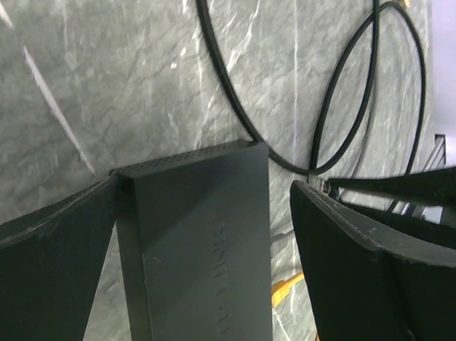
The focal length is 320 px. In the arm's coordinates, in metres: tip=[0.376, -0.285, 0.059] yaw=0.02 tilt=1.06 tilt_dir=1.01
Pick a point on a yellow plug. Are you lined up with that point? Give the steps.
Yellow plug: pixel (281, 287)
Spot straight below the gripper: (180, 181)
Error right in the image ≈ 0.112 m
Error up in the image ≈ -0.101 m
Image right, in the arm's axes = (cos(yaw), sin(yaw)) = (cos(0.02), sin(0.02)) = (1.000, 0.020)
Image up, in the arm's axes = (-sin(yaw), cos(yaw)) = (-0.020, 1.000)
Move = error right · image right + error up · image up = 0.112 · (1.000, 0.020) + (-0.101) · (-0.020, 1.000) = (0.114, -0.099) m
Target = tip + move = (0.376, -0.285) + (0.114, -0.099) = (0.490, -0.384) m
Length of the move = √(0.114² + (-0.099)²) = 0.151 m
Lined up (within 0.02 m)? 0.151 ≥ 0.02, so no
